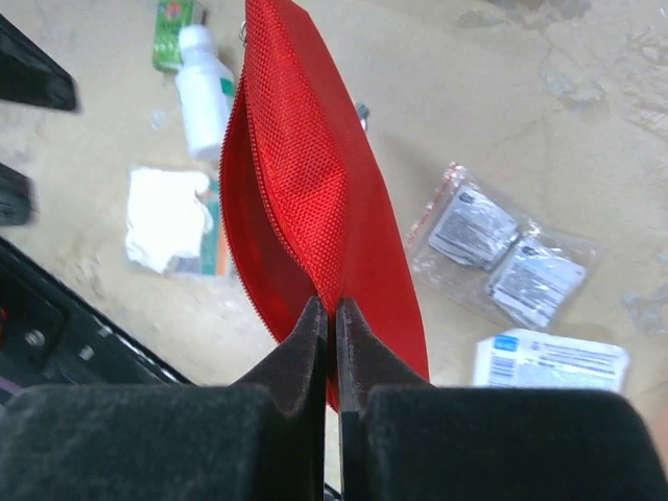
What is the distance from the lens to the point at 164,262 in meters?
0.394

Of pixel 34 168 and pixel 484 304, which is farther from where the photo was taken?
pixel 34 168

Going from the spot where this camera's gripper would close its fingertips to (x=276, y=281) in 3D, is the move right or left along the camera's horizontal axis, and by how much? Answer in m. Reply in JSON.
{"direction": "left", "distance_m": 0.023}

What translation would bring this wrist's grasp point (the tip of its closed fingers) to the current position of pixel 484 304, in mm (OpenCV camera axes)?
(113, 23, 188)

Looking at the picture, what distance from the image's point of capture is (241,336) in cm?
38.4

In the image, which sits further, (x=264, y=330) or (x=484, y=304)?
(x=264, y=330)

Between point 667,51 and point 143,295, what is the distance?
0.451m

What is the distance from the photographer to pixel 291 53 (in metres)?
0.133

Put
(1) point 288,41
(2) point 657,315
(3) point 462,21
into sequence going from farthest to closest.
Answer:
(3) point 462,21 → (2) point 657,315 → (1) point 288,41

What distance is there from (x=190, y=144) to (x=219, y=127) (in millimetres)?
27

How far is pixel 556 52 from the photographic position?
12.94 inches

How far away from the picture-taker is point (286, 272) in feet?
0.594

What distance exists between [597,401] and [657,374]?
0.354 m

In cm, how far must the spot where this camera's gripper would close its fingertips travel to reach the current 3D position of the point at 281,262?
4.1

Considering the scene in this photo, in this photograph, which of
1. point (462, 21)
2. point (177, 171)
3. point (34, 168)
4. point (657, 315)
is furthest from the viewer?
point (34, 168)

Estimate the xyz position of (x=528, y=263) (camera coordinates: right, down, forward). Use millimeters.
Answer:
(138, 9, 320)

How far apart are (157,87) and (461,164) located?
10.79 inches

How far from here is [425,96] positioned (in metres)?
0.350

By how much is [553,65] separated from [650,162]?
9.7 cm

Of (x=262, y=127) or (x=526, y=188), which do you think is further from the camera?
(x=526, y=188)

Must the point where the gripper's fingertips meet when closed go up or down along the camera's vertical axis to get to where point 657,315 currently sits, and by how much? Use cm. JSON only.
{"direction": "down", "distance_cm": 2.8}

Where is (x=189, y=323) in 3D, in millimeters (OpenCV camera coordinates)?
(-127, 64, 396)

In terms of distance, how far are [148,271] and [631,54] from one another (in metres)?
0.417

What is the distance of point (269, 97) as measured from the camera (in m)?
0.133

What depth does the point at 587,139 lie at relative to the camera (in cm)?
32.3

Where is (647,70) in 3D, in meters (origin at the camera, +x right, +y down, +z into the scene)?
(0.220, -0.126, 0.315)

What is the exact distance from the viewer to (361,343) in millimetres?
100
